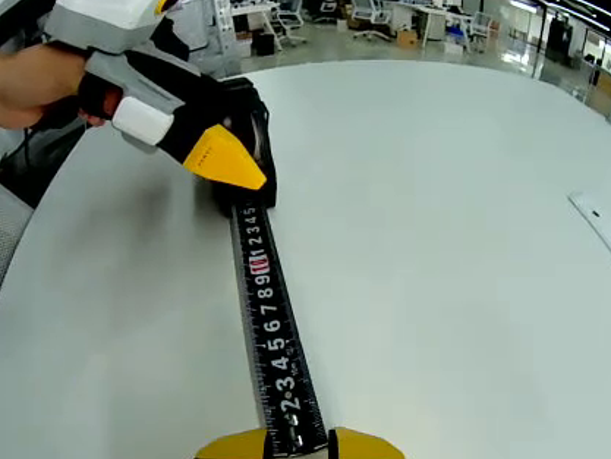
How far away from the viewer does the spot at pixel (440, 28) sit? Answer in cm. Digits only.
352.6
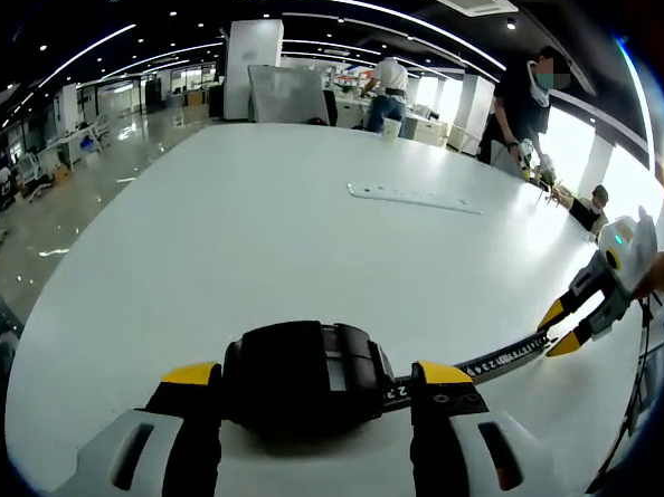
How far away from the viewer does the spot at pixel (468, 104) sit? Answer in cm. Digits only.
400.6
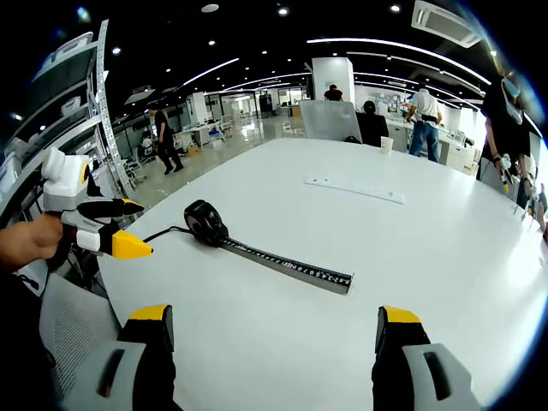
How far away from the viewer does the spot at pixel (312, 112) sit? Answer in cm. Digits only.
113.5
